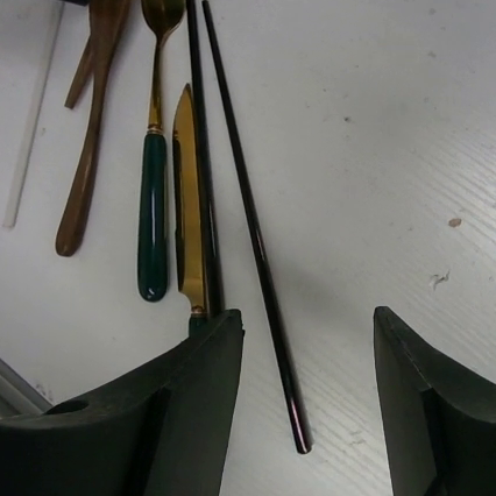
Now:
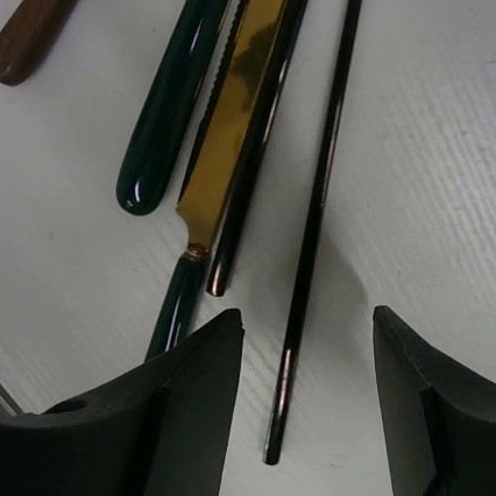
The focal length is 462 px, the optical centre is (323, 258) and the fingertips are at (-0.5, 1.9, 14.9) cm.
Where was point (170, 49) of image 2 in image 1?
[142, 202]
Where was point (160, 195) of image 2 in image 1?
[164, 286]
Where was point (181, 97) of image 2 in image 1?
[156, 229]
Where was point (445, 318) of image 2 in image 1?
[381, 291]
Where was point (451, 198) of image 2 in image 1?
[345, 207]
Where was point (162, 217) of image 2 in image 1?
[172, 298]
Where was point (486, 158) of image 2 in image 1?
[353, 174]
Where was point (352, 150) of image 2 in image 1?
[268, 210]
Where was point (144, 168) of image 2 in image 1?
[149, 273]
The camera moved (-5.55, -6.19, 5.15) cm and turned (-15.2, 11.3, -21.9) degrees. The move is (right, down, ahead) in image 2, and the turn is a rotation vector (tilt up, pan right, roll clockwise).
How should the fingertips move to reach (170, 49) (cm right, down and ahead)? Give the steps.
In image 1: (142, 202)
Lens distortion: small
Without the rotation = (142, 202) rotated by (15.2, -11.3, 21.9) degrees = (73, -40)
Shift in x = 73 − 170 = -97 px
Pixels from centre = 73 − 323 = -250 px
Depth = (focal length × move right − pixels from centre × move ahead) ÷ shift = (462 × (-5.55) − (-250) × 5.15) ÷ (-97) = (-2564.1 − (-1287.5)) ÷ (-97) = -1276.6 ÷ (-97) = 13.2 cm
Right of the camera = (x − centre x) × depth ÷ focal length = (170 − 323) × 13.2 ÷ 462 = -4.4 cm
Down from the camera = (y − centre y) × depth ÷ focal length = (49 − 258) × 13.2 ÷ 462 = -6.0 cm
From the fingertips = (right, down, depth) − fingertips = (-4.4, -6.0, 13.2) − (-0.5, 1.9, 14.9) = (-3.9, -7.9, -1.7) cm
Is that point where the fingertips would close? no
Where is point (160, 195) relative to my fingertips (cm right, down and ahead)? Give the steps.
In image 1: (164, 286)
Lens distortion: small
Without the rotation = (164, 286) rotated by (15.2, -11.3, 21.9) degrees = (72, 72)
Shift in y = 72 − 195 = -123 px
Pixels from centre = 72 − 258 = -186 px
Depth = (focal length × move down − pixels from centre × move ahead) ÷ shift = (462 × (-6.19) − (-186) × 5.15) ÷ (-123) = (-2859.78 − (-957.9)) ÷ (-123) = -1901.88 ÷ (-123) = 15.5 cm
Right of the camera = (x − centre x) × depth ÷ focal length = (160 − 323) × 15.5 ÷ 462 = -5.5 cm
Down from the camera = (y − centre y) × depth ÷ focal length = (195 − 258) × 15.5 ÷ 462 = -2.1 cm
From the fingertips = (right, down, depth) − fingertips = (-5.5, -2.1, 15.5) − (-0.5, 1.9, 14.9) = (-5.0, -4.0, 0.6) cm
Is that point where the fingertips would close? no
